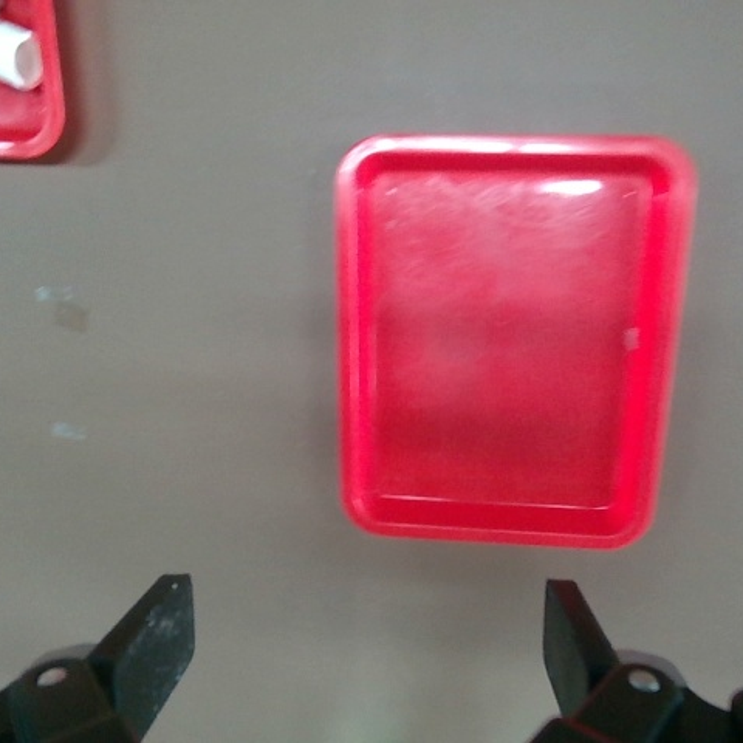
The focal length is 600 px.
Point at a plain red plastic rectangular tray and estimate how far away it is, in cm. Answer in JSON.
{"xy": [511, 267], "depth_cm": 49.1}
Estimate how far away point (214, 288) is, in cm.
52.2
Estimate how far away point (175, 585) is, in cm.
14.2
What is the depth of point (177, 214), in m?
0.51
